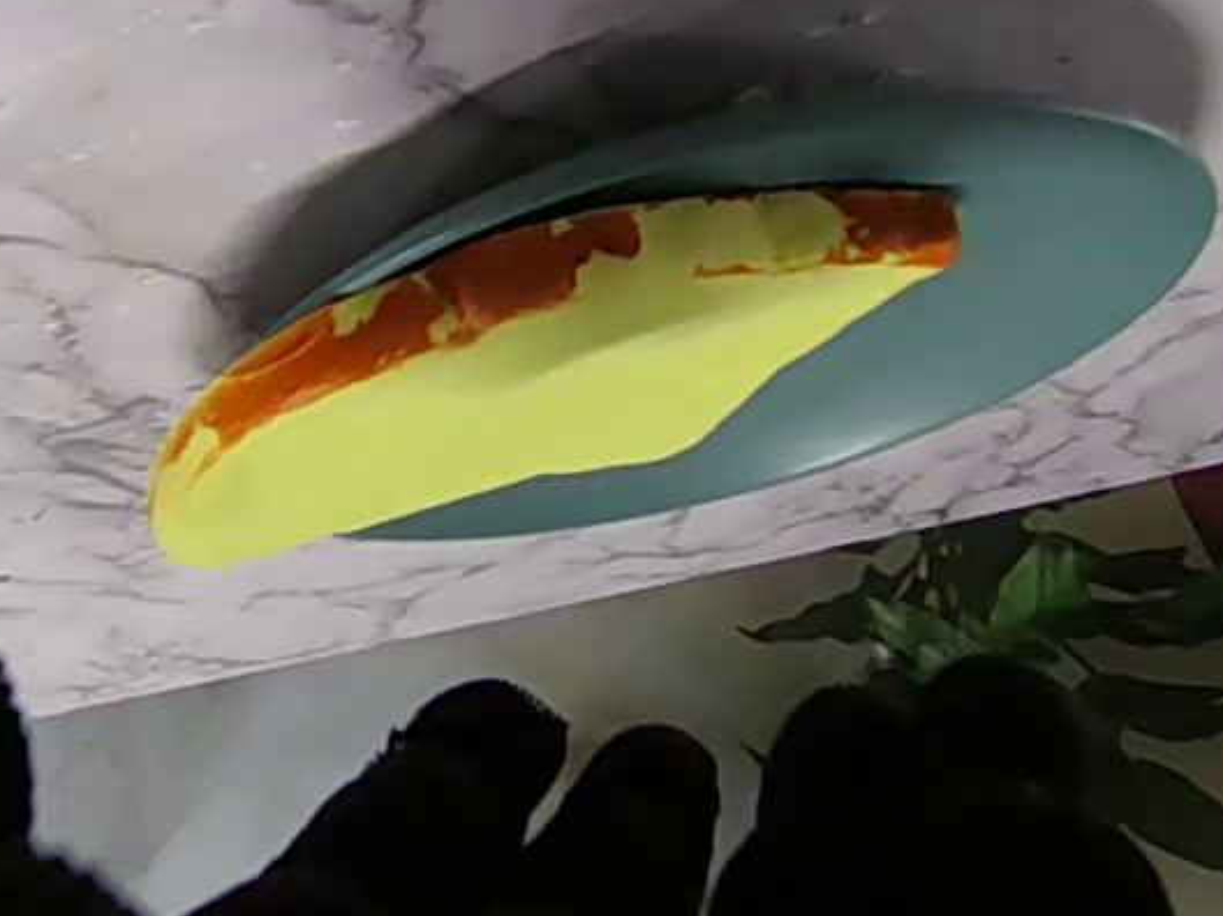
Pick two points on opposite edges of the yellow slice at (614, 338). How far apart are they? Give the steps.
True size ≈ 13.1 cm
Edge pixels: (165, 446), (952, 257)
Size in the image = √((952 − 165)² + (446 − 257)²) = 809 px
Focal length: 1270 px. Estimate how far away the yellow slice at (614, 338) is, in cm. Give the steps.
Distance from the camera = focal length × true size / size in the image = 1270 × 13.1 / 809 = 20.6 cm
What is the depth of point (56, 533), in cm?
30.8
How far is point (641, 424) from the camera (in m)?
0.241
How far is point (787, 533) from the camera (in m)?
0.464
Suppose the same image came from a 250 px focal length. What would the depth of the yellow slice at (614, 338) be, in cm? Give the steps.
Distance from the camera = focal length × true size / size in the image = 250 × 13.1 / 809 = 4.0 cm
